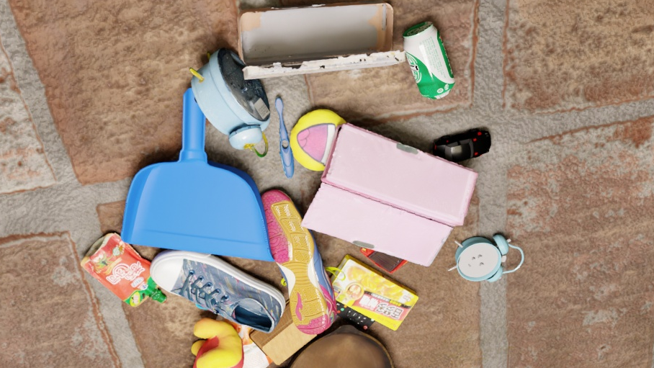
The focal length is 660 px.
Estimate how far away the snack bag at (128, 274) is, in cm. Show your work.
Opposite edges: (93, 243), (162, 302)
Actual span ≈ 15.1 cm
Apparent span = √((162 - 93)² + (302 - 243)²) = 91 px
Depth = focal length · actual span / apparent span = 660 · 15.1 / 91 = 109.5 cm
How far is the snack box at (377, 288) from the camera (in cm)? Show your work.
Opposite edges: (327, 269), (407, 315)
Actual span ≈ 16.0 cm
Apparent span = √((407 - 327)² + (315 - 269)²) = 92 px
Depth = focal length · actual span / apparent span = 660 · 16.0 / 92 = 114.8 cm
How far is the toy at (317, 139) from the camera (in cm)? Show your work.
Opposite edges: (328, 109), (303, 166)
Actual span ≈ 9.5 cm
Apparent span = √((328 - 303)² + (166 - 109)²) = 62 px
Depth = focal length · actual span / apparent span = 660 · 9.5 / 62 = 101.1 cm
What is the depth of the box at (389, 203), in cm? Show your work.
Opposite edges: (323, 172), (462, 224)
Actual span ≈ 22.4 cm
Apparent span = √((462 - 323)² + (224 - 172)²) = 148 px
Depth = focal length · actual span / apparent span = 660 · 22.4 / 148 = 99.9 cm
